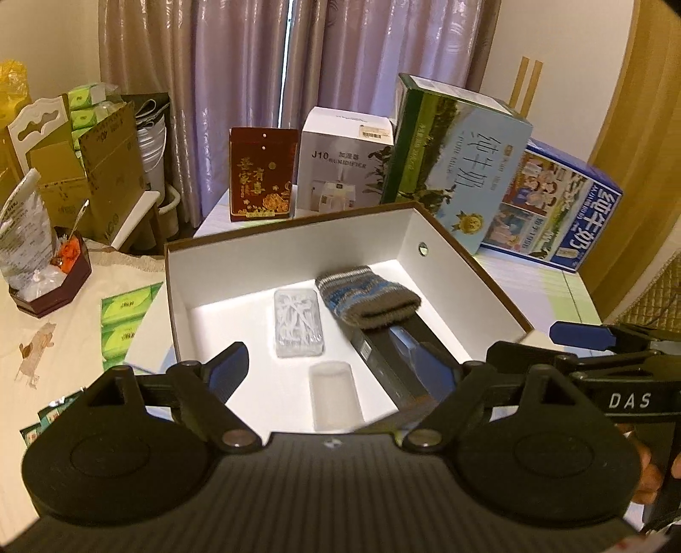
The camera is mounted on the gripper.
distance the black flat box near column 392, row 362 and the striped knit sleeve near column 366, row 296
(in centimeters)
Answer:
My estimate is 8.5 centimeters.
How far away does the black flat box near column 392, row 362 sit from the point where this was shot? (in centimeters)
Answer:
Estimated at 33.6 centimeters.
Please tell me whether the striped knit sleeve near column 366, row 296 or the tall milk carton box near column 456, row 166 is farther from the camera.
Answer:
The more distant is the tall milk carton box.
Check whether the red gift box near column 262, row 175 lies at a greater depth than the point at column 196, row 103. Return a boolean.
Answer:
false
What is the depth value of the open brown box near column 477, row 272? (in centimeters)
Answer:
Roughly 36.3 centimeters.
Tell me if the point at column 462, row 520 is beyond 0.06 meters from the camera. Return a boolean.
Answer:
false
